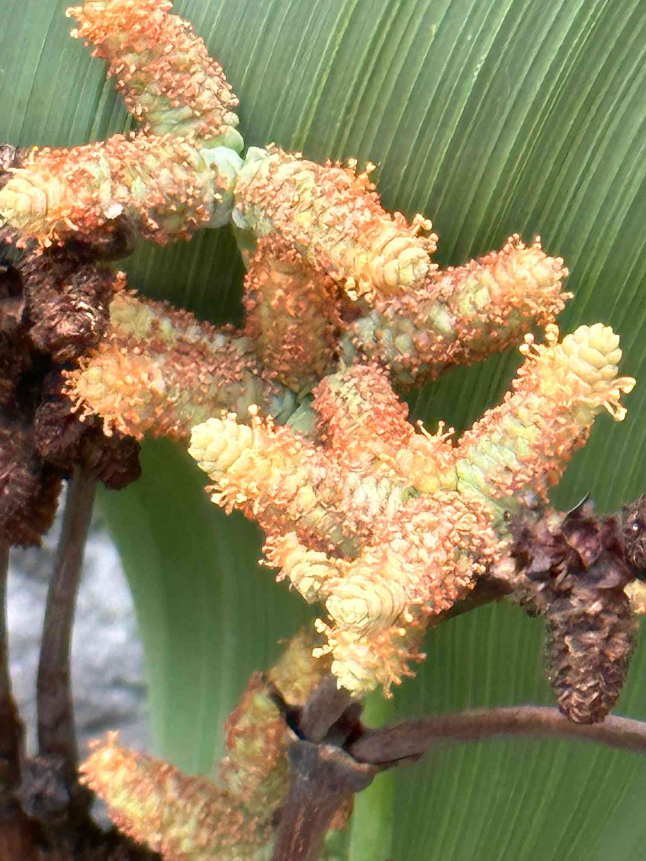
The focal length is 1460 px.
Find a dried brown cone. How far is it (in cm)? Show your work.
Position in the image: (575, 604)
Edge pixels: (555, 512), (601, 719)
Size in pixels = √((601 - 555)² + (719 - 512)²) = 212 px
True size ≈ 2.2 cm
Depth = focal length × true size / size in pixels = 1460 × 2.2 / 212 = 15.2 cm
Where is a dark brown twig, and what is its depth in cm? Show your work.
Position in the image: (63, 625)
Edge pixels: (50, 754), (78, 470)
Size in pixels = √((78 - 50)² + (754 - 470)²) = 285 px
True size ≈ 4.2 cm
Depth = focal length × true size / size in pixels = 1460 × 4.2 / 285 = 21.5 cm
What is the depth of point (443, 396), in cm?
19.8
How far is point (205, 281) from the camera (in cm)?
19.9
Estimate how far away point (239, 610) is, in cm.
24.3
